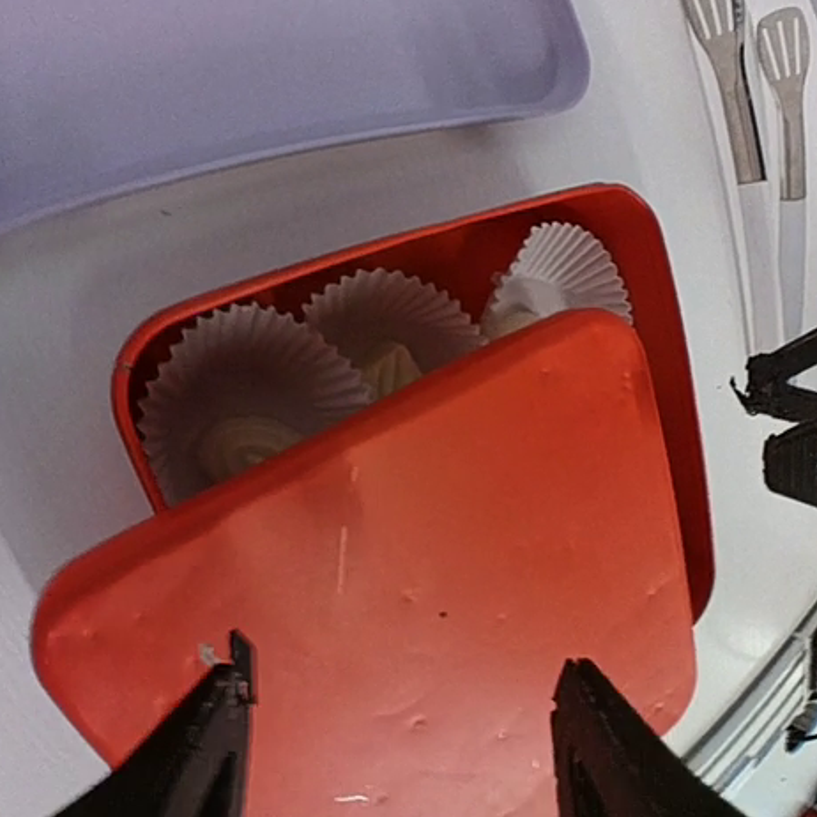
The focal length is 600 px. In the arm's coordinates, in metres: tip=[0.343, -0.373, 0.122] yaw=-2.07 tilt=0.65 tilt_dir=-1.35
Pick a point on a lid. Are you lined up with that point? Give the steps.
Lid: at (476, 536)
Where the gripper would land, going straight down: (304, 608)
Offset right in the image ≈ 0.047 m
Offset up in the image ≈ 0.012 m
Image right, in the arm's axes = (cos(yaw), sin(yaw)) = (cos(-2.07), sin(-2.07)) = (-0.479, -0.878)
Image up, in the arm's axes = (-sin(yaw), cos(yaw)) = (0.878, -0.479)
Move = offset right × image right + offset up × image up = 0.047 × (-0.479, -0.878) + 0.012 × (0.878, -0.479) = (-0.012, -0.047) m
Target = tip + move = (0.343, -0.373) + (-0.012, -0.047) = (0.331, -0.420) m
Length of the move = √((-0.012)² + (-0.047)²) = 0.049 m
Lined up (within 0.02 m)? 0.049 ≥ 0.02, so no
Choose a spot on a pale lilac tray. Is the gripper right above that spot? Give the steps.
Pale lilac tray: at (20, 96)
Where the gripper would land, going straight down: (304, 608)
Offset right in the image ≈ -0.075 m
Offset up in the image ≈ 0.142 m
Image right, in the arm's axes = (cos(yaw), sin(yaw)) = (cos(-2.07), sin(-2.07)) = (-0.479, -0.878)
Image up, in the arm's axes = (-sin(yaw), cos(yaw)) = (0.878, -0.479)
Move = offset right × image right + offset up × image up = -0.075 × (-0.479, -0.878) + 0.142 × (0.878, -0.479) = (0.161, -0.002) m
Target = tip + move = (0.343, -0.373) + (0.161, -0.002) = (0.504, -0.375) m
Length of the move = √(0.161² + (-0.002)²) = 0.161 m
Lined up (within 0.02 m)? 0.161 ≥ 0.02, so no
